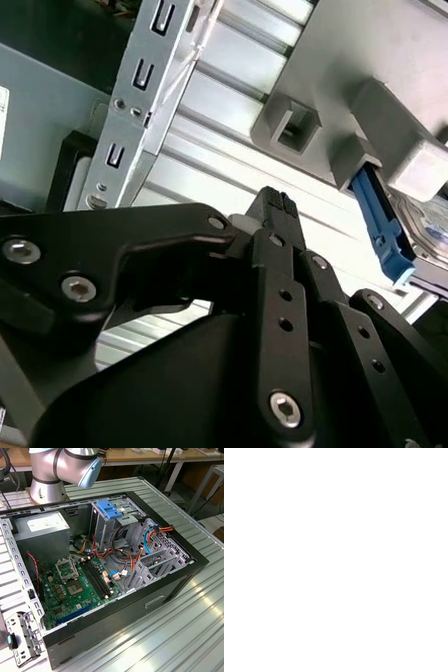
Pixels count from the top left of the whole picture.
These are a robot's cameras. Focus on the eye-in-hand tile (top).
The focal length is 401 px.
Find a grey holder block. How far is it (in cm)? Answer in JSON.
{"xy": [381, 82], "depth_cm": 31.0}
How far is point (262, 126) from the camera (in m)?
0.336
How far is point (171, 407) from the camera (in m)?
0.065
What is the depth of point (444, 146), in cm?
20.2
